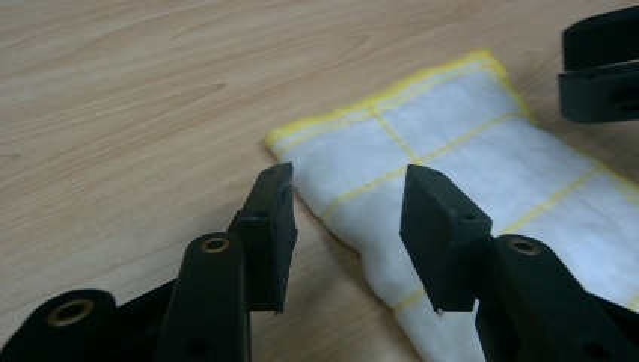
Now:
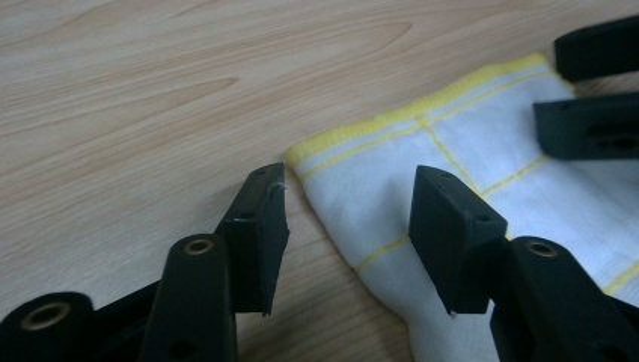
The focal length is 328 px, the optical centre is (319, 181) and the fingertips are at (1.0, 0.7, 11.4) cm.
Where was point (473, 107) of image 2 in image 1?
[413, 98]
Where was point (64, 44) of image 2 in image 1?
[84, 63]
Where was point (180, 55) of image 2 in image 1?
[178, 67]
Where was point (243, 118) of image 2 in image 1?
[230, 114]
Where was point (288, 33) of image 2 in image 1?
[265, 48]
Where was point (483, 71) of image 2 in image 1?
[424, 71]
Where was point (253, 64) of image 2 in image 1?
[237, 72]
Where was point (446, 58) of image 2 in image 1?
[396, 62]
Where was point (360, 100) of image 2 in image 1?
[324, 97]
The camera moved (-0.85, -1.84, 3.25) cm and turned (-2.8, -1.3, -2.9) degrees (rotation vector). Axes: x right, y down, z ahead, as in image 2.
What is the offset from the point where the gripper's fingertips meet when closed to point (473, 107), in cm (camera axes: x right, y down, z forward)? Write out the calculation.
Match in image 1: (413, 98)
Lens distortion: small
Without the rotation = (413, 98) rotated by (2.8, 1.3, 2.9) degrees = (427, 85)
Shift in x = 427 - 473 = -46 px
Pixels from centre = 427 - 319 = 108 px
Depth = (focal length * move right - pixels from centre * move ahead) / shift = (328 * (-0.85) - 108 * 3.25) / (-46) = (-278.8 - 351) / (-46) = -629.8 / (-46) = 13.7 cm
Right of the camera = (x - centre x) * depth / focal length = (473 - 319) * 13.7 / 328 = 6.4 cm
Down from the camera = (y - centre y) * depth / focal length = (107 - 181) * 13.7 / 328 = -3.1 cm
Offset = (right, down, depth) - fingertips = (6.4, -3.1, 13.7) - (1.0, 0.7, 11.4) = (5.4, -3.8, 2.3) cm
Between the fingers? no
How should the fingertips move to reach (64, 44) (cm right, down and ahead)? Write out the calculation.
Match in image 1: (84, 63)
Lens distortion: small
Without the rotation = (84, 63) rotated by (2.8, 1.3, 2.9) degrees = (97, 35)
Shift in x = 97 - 64 = 33 px
Pixels from centre = 97 - 319 = -222 px
Depth = (focal length * move right - pixels from centre * move ahead) / shift = (328 * (-0.85) - (-222) * 3.25) / 33 = (-278.8 - (-721.5)) / 33 = 442.7 / 33 = 13.4 cm
Right of the camera ≈ -10.6 cm
Down from the camera ≈ -5.7 cm
Offset = (right, down, depth) - fingertips = (-10.6, -5.7, 13.4) - (1.0, 0.7, 11.4) = (-11.6, -6.4, 2.0) cm
Between the fingers? no
